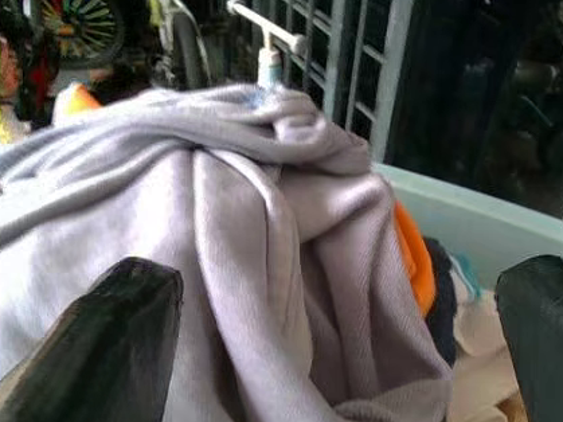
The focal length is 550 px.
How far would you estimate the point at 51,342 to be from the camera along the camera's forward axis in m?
0.071

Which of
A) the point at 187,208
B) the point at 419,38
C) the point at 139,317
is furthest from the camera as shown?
the point at 419,38

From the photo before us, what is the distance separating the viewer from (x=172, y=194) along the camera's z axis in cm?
19.4

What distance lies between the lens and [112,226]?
0.606 ft

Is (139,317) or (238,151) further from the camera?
(238,151)

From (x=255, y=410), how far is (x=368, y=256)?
0.276 ft

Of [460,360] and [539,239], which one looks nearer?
[460,360]

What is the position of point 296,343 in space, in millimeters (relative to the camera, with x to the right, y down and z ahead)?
(4, 40, 163)

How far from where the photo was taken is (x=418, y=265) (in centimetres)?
22.6

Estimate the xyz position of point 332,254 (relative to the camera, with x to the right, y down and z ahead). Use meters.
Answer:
(0.019, 0.016, 0.202)

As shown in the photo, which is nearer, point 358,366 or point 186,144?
point 358,366

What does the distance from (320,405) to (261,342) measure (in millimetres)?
22

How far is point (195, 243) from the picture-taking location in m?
0.169

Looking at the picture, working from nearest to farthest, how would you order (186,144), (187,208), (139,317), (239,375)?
1. (139,317)
2. (239,375)
3. (187,208)
4. (186,144)

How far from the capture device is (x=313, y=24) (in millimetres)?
1374

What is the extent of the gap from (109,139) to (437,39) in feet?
3.427

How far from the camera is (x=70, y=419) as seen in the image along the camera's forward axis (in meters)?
0.060

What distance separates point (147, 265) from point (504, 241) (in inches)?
13.89

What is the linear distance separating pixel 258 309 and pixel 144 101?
18.2 cm

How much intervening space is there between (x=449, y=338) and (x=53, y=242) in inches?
6.57

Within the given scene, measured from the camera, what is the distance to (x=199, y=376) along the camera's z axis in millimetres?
135

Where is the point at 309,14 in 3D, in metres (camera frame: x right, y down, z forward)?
(0.070, -0.483, 1.374)

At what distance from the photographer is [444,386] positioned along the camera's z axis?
0.182 metres
